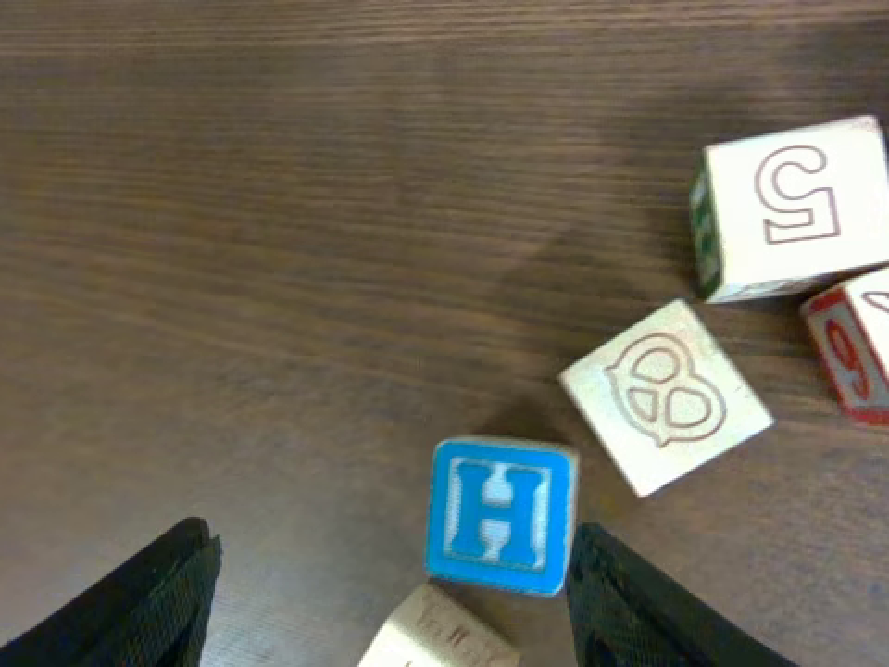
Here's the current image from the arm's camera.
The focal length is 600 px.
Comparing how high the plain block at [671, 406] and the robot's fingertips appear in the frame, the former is higher.
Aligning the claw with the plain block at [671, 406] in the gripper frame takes 0.06 m right and 0.01 m up.
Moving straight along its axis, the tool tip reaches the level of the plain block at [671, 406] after 0.03 m.
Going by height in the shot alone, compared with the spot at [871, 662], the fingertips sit higher.
